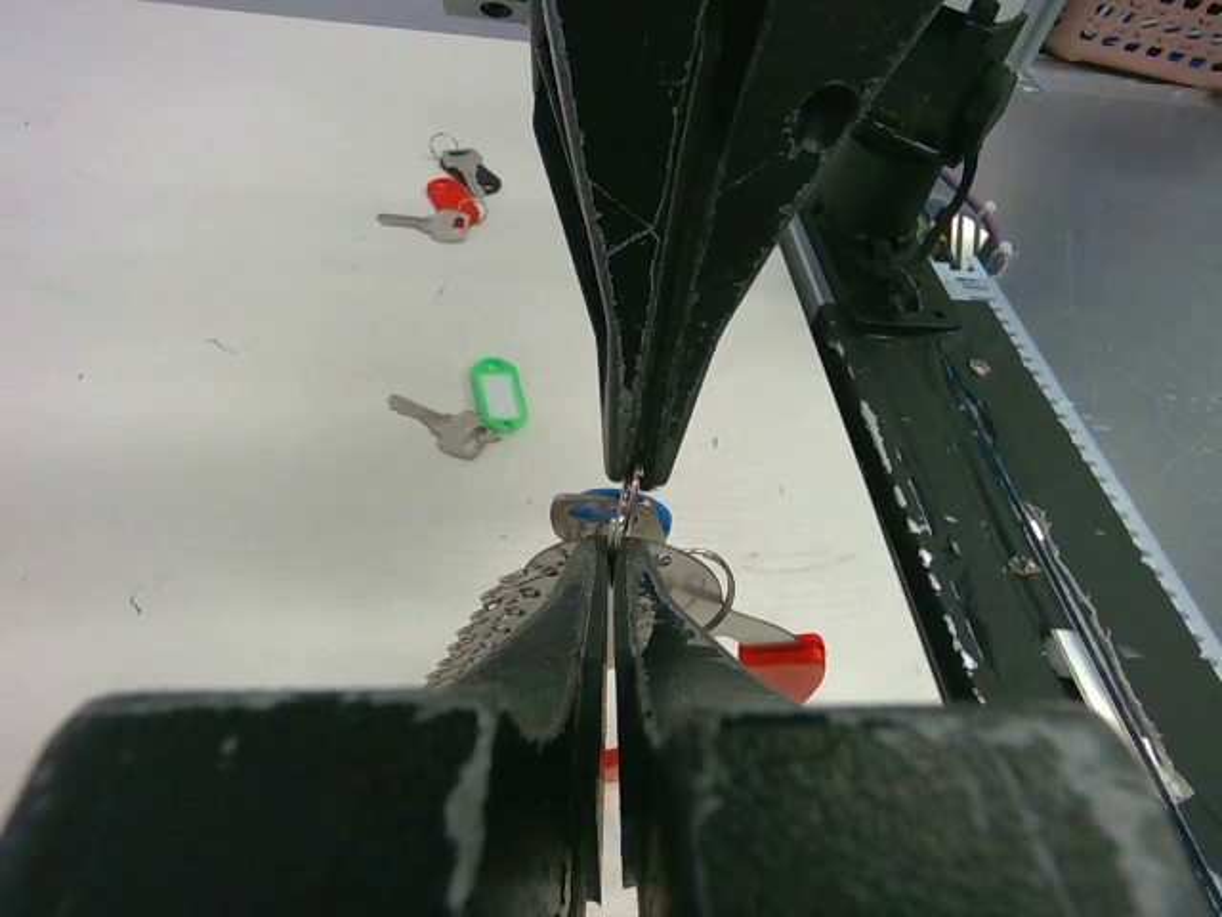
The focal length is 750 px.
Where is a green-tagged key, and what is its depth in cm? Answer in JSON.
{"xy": [499, 383], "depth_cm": 35.9}
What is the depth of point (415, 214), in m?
0.438
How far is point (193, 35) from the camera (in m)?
0.533
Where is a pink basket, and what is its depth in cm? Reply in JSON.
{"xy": [1169, 39], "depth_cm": 71.0}
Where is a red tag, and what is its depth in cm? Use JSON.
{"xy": [447, 191], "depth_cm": 45.0}
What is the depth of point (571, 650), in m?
0.089
